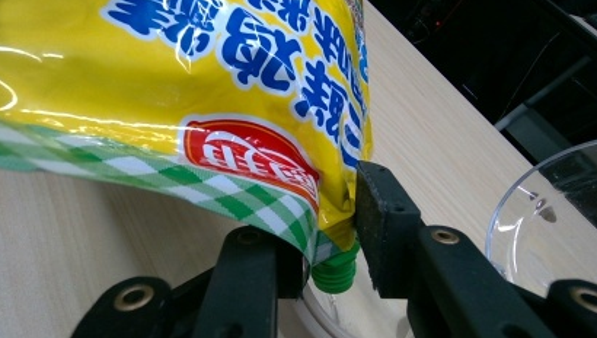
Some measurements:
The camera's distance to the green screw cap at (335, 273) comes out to four inches.
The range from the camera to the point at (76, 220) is seven inches.
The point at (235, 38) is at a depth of three inches.
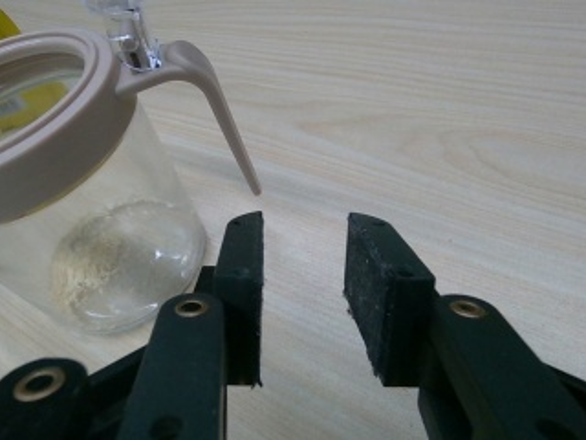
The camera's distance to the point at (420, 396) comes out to three inches.
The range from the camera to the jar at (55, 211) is four inches.
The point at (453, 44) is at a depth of ten inches.
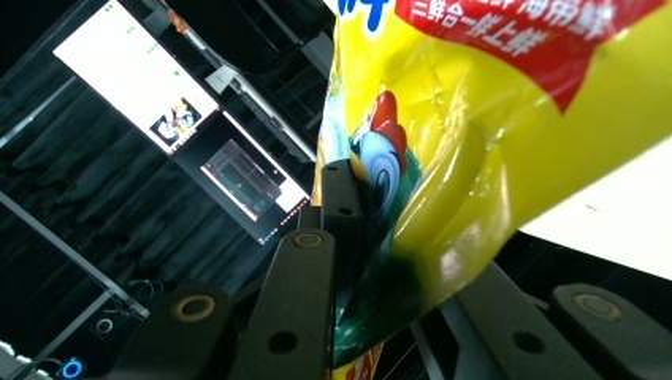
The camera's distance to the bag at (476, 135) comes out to two inches.
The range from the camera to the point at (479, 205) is two inches.
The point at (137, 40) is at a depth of sixty-five inches.
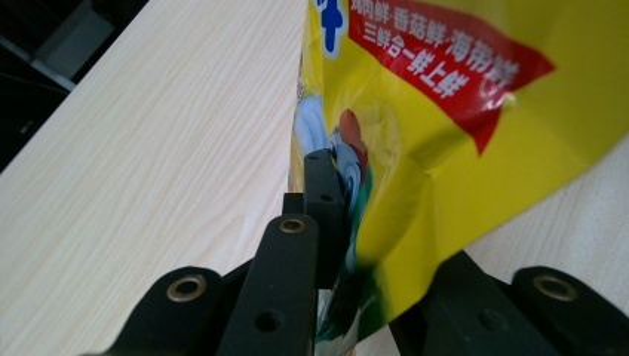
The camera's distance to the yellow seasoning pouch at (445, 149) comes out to two inches.
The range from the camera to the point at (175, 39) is fifteen inches.
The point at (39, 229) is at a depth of twelve inches.
